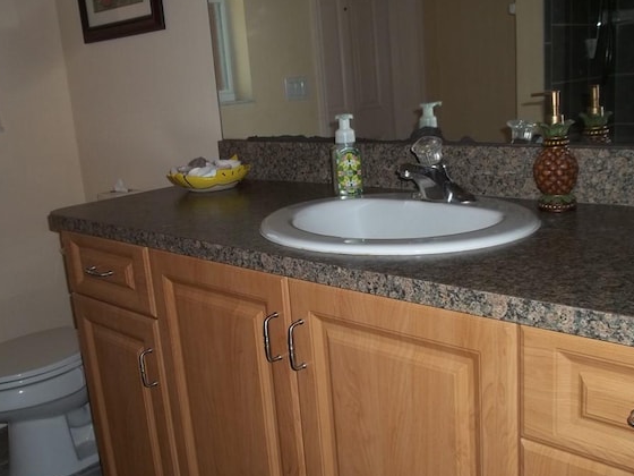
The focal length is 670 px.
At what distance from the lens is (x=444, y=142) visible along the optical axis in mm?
1518

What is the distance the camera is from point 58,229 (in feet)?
5.60

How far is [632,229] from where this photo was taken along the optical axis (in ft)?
3.57

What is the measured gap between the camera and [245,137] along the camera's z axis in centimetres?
202

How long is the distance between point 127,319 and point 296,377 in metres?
0.55

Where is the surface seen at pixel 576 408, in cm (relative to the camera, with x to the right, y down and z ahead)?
(31, 20, 80)

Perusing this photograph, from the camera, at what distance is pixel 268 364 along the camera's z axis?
1.23m

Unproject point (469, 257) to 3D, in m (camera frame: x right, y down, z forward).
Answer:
(0.22, 0.03, 0.99)

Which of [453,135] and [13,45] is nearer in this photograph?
[453,135]

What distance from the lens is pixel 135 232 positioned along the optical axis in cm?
143

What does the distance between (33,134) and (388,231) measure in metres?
1.68

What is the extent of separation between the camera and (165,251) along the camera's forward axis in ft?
4.49

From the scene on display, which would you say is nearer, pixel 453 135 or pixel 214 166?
pixel 453 135

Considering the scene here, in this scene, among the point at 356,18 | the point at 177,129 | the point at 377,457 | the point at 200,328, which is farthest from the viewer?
the point at 177,129

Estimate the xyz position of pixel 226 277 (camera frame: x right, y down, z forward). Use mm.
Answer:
(-164, 71, 1236)

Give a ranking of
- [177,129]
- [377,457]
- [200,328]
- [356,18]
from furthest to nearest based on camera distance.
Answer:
[177,129]
[356,18]
[200,328]
[377,457]

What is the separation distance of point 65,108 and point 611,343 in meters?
2.38

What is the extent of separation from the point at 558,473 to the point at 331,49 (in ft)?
3.93

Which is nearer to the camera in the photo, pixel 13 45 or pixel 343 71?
pixel 343 71

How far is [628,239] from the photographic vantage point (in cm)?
103

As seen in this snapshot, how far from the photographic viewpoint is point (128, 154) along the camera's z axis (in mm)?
2444

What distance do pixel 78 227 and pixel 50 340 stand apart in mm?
802

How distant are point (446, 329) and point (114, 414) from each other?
1124mm
